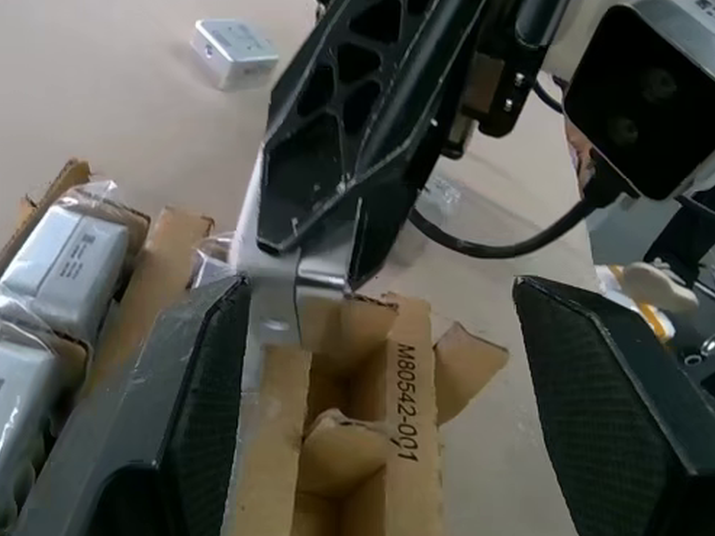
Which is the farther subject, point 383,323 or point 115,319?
point 383,323

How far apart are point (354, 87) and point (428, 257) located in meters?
0.177

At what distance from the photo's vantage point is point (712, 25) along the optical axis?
128mm

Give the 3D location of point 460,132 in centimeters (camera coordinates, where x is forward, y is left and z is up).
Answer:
(15.6, -2.8, 3.7)

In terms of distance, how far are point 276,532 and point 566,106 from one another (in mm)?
126

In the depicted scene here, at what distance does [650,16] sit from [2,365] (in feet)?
0.525

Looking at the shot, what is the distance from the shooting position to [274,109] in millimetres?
108

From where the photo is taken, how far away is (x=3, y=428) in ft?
0.368

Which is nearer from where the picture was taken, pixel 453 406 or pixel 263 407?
pixel 263 407

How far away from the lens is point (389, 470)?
15.0 centimetres

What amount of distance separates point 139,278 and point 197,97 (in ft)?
0.475

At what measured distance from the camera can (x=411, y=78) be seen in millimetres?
107

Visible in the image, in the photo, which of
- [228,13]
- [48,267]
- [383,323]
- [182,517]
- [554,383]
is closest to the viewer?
[182,517]

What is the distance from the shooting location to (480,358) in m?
0.191

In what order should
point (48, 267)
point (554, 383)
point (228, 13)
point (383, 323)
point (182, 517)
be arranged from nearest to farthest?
point (182, 517)
point (554, 383)
point (48, 267)
point (383, 323)
point (228, 13)

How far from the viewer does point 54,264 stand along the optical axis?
0.139 metres

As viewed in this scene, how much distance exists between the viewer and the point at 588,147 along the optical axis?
0.537 feet

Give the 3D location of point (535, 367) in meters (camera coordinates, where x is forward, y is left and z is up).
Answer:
(0.098, -0.030, -0.017)

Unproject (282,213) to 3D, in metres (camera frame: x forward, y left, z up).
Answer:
(0.103, 0.014, 0.010)

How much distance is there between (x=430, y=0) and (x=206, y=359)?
0.083 metres

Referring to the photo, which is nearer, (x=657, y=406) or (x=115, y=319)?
(x=657, y=406)

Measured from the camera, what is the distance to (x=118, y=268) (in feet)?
0.509

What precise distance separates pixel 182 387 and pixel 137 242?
113 mm
